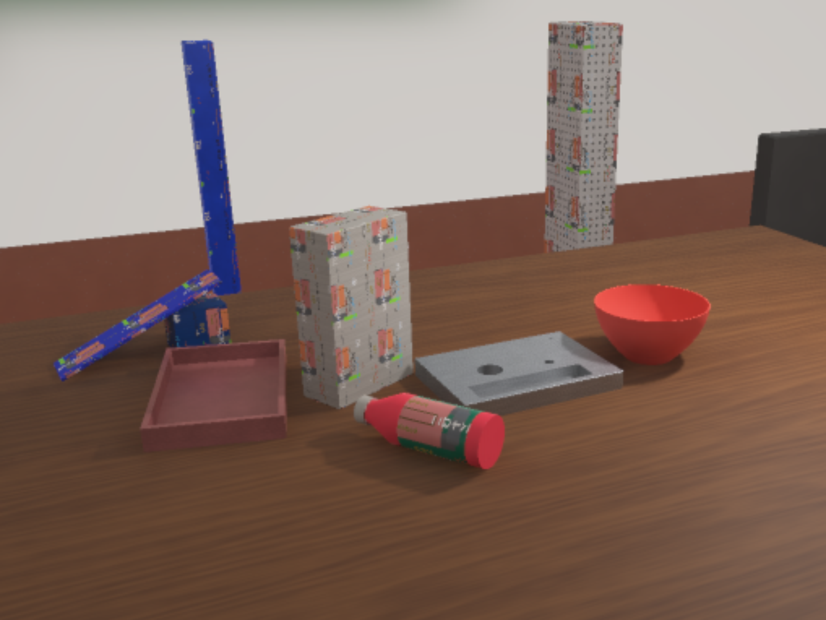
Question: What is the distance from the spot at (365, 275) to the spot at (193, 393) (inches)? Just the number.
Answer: 10.0

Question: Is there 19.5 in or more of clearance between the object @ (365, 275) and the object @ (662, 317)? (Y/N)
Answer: N

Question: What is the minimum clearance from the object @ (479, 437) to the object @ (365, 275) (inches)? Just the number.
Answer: 2.3

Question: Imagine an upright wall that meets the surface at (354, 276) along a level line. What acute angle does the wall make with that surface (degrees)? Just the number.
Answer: 0

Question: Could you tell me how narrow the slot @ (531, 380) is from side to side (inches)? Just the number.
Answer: 1.4

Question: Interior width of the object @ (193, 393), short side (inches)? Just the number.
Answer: 5.3

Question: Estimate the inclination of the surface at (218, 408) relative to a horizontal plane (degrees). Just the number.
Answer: 0

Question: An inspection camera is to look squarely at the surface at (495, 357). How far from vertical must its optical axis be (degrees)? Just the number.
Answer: 2

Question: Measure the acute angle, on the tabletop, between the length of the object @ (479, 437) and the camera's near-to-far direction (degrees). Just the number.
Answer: 56

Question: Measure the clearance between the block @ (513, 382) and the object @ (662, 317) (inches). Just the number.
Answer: 1.2

